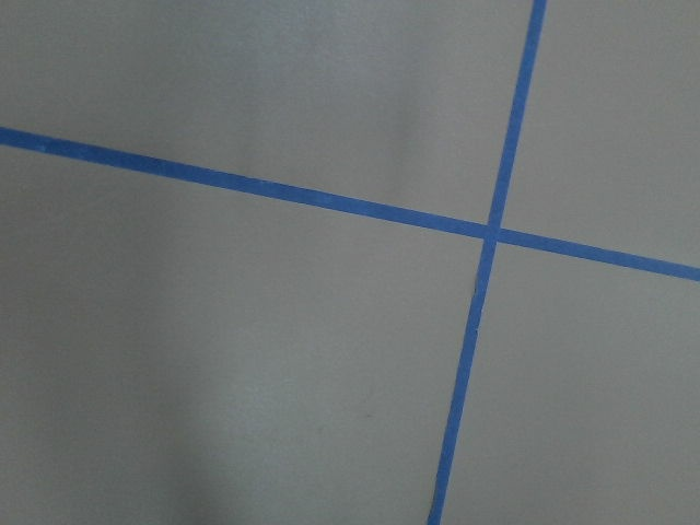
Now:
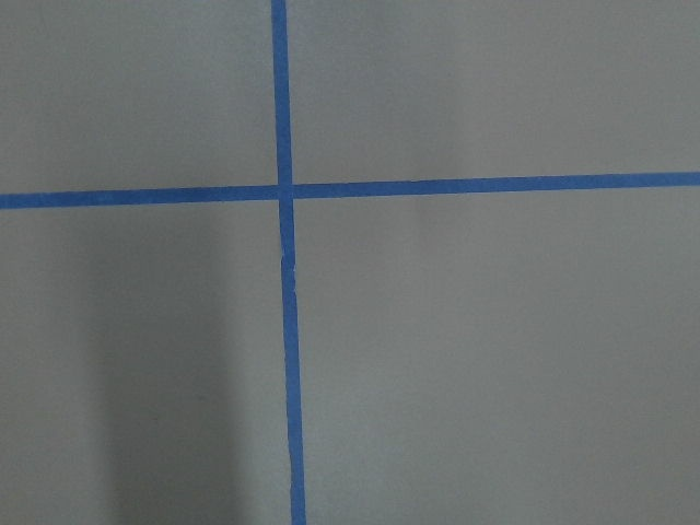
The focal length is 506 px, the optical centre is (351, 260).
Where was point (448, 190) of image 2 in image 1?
[628, 265]
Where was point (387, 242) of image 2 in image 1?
[567, 301]
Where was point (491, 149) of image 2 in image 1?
[670, 236]
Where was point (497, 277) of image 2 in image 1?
[646, 352]
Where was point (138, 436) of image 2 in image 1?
[301, 442]
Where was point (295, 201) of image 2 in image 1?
[498, 244]
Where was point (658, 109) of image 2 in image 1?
out of view
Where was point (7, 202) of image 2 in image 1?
[226, 181]
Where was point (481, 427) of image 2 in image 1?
[600, 483]
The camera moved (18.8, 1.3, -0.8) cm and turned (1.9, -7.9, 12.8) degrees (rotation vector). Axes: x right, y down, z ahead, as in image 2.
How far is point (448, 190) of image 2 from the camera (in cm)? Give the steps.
Same point in image 1: (628, 265)
Lens distortion: small
Corrected for the turn = (628, 265) rotated by (-1.9, 7.9, -12.8) degrees = (721, 208)
Parallax in x = 721 - 448 = 273 px
Pixels from centre = 721 - 351 = 370 px
Depth = (focal length * move right - pixels from centre * move ahead) / parallax = (506 * 18.8 - 370 * (-0.8)) / 273 = (9512.8 - (-296)) / 273 = 9808.8 / 273 = 35.9 cm
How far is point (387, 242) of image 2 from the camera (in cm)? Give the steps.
Same point in image 1: (567, 301)
Lens distortion: small
Corrected for the turn = (567, 301) rotated by (-1.9, 7.9, -12.8) degrees = (661, 261)
Parallax in x = 661 - 387 = 274 px
Pixels from centre = 661 - 351 = 310 px
Depth = (focal length * move right - pixels from centre * move ahead) / parallax = (506 * 18.8 - 310 * (-0.8)) / 274 = (9512.8 - (-248)) / 274 = 9760.8 / 274 = 35.6 cm
